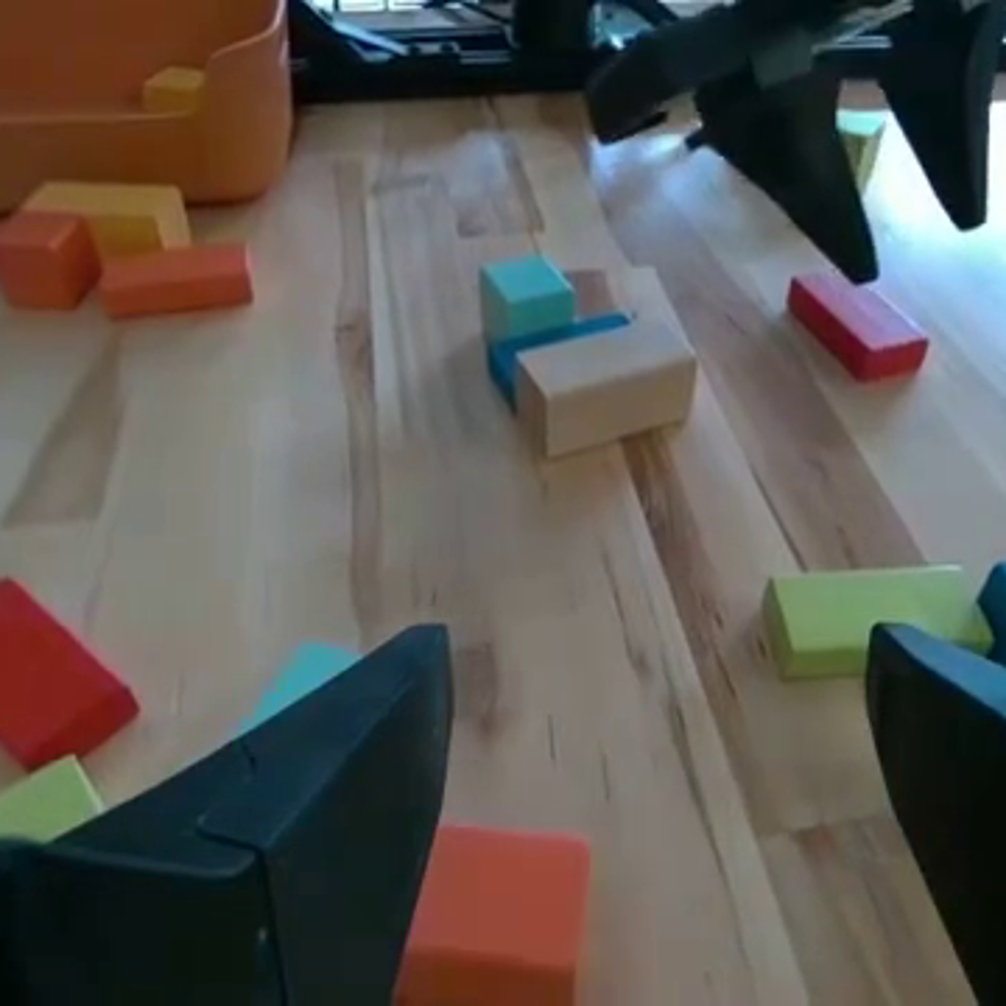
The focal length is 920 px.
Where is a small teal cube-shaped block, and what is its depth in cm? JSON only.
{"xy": [526, 292], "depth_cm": 35.5}
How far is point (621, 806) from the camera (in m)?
0.237
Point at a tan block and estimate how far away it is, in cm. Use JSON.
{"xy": [607, 387], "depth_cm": 31.9}
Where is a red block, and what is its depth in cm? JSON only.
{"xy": [12, 660], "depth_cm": 24.4}
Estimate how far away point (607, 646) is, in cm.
27.3
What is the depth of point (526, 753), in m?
0.246
